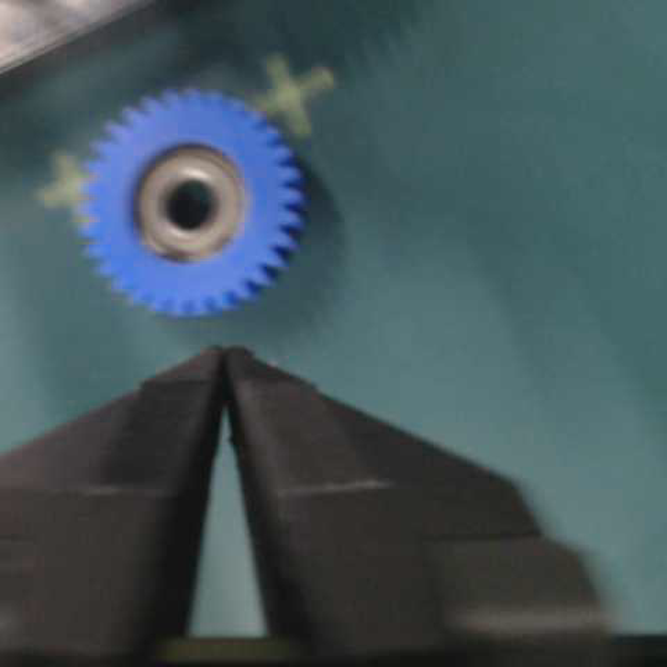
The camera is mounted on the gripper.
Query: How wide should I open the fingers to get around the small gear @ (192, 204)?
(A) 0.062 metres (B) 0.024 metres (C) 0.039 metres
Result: A
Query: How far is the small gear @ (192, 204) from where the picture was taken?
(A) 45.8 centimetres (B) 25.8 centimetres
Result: B
